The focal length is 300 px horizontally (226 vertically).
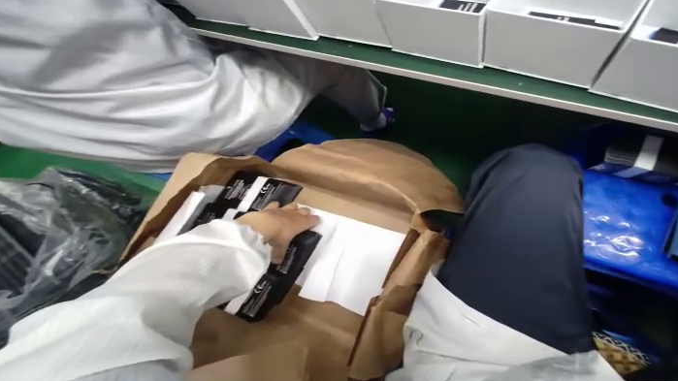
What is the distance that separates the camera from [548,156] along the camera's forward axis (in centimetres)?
29.3

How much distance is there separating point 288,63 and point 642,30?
59.2 centimetres

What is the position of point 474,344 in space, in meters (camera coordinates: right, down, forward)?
(0.142, 0.212, 0.322)

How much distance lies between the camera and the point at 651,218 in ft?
1.083

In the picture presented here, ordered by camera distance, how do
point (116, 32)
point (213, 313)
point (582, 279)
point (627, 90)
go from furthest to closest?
point (213, 313) > point (116, 32) > point (582, 279) > point (627, 90)

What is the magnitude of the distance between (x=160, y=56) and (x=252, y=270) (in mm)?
378

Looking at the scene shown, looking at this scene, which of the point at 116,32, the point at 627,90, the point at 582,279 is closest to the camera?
the point at 627,90

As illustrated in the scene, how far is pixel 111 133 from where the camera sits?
0.521 meters

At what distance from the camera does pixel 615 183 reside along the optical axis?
359mm

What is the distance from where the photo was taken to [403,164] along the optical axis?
515 mm

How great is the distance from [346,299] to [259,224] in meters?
0.232

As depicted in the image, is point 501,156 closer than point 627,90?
No

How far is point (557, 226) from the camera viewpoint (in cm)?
27.9

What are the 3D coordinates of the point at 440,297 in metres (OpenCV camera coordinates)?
(0.124, 0.169, 0.373)

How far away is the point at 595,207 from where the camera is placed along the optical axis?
364 mm

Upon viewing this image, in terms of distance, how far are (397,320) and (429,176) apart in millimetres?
291

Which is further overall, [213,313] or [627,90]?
[213,313]

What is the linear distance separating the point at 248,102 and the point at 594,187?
0.603 meters

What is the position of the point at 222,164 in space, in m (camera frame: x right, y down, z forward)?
(-0.187, -0.064, 0.585)

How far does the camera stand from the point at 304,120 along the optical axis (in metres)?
1.057

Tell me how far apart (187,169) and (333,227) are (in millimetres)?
254

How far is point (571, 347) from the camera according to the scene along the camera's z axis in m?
0.292
